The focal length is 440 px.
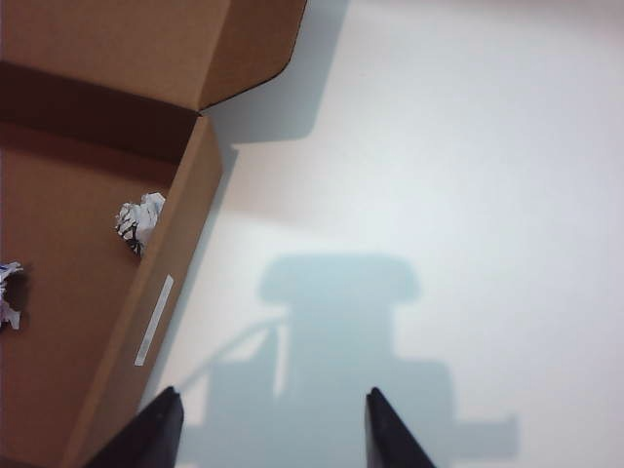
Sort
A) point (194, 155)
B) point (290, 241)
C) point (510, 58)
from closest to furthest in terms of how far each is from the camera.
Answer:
point (194, 155) < point (290, 241) < point (510, 58)

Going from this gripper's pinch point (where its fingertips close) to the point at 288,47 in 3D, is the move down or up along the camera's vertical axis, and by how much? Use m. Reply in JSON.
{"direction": "up", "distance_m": 0.115}

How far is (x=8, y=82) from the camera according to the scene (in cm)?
23.0

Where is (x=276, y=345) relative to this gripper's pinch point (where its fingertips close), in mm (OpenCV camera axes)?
(-14, 24, 146)

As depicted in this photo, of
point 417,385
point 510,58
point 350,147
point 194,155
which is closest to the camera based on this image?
point 194,155

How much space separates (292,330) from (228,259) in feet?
0.177

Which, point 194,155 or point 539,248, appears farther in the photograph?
point 539,248

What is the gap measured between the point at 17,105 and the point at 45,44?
4.9cm

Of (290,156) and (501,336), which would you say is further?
(290,156)

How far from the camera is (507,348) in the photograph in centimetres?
24.9

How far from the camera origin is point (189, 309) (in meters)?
0.244

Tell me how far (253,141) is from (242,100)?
3.1cm

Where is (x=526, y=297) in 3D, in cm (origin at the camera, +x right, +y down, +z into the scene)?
(12.2, 3.8, 25.9)

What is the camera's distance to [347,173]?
0.907 ft

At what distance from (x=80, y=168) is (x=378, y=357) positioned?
0.206m

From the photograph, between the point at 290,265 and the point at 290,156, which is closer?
the point at 290,265

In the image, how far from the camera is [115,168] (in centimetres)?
26.6

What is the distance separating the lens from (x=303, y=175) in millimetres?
274

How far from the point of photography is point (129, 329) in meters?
0.182

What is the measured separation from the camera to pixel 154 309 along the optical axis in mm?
208

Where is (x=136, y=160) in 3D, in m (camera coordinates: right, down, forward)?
(-0.110, -0.044, 0.269)

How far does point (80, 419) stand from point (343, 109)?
222 millimetres

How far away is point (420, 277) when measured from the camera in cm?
25.9

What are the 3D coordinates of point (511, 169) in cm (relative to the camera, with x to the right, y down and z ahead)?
(12.4, -4.1, 28.5)

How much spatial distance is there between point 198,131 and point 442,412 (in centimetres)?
19.1

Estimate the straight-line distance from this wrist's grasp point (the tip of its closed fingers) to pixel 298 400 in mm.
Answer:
147

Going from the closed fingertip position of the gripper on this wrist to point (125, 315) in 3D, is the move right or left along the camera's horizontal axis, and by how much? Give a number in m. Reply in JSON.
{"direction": "left", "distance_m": 0.070}
